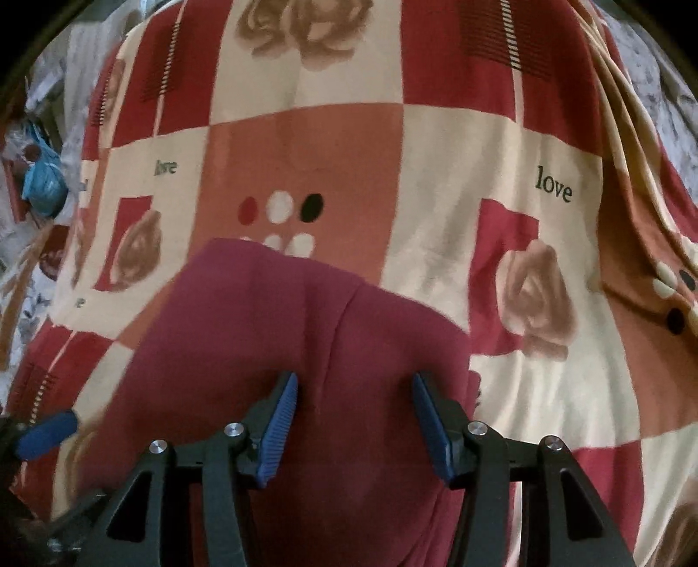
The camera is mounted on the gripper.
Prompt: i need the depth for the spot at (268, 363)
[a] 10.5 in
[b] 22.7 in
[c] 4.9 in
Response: [c] 4.9 in

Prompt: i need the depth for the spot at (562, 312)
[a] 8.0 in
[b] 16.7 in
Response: [a] 8.0 in

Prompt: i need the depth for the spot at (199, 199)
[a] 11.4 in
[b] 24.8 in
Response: [a] 11.4 in

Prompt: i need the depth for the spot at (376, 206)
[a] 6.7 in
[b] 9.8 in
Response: [b] 9.8 in

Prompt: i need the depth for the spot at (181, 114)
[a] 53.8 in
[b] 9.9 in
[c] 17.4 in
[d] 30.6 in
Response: [b] 9.9 in

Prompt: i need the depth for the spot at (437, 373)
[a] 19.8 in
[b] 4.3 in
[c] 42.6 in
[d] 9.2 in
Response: [b] 4.3 in

